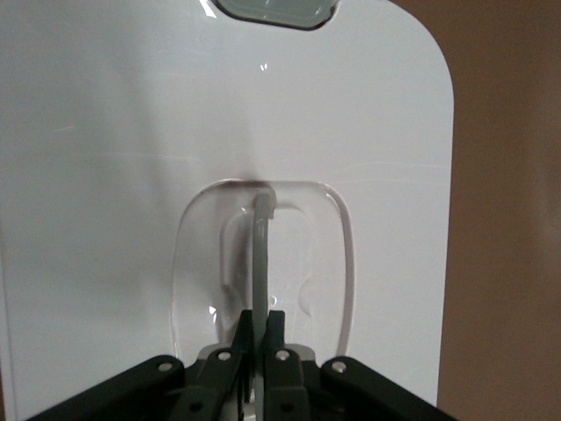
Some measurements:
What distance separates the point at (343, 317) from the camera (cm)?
20.4 cm.
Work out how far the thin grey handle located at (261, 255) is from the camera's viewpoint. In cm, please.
14.9 cm.
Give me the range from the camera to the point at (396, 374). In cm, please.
21.6 cm.
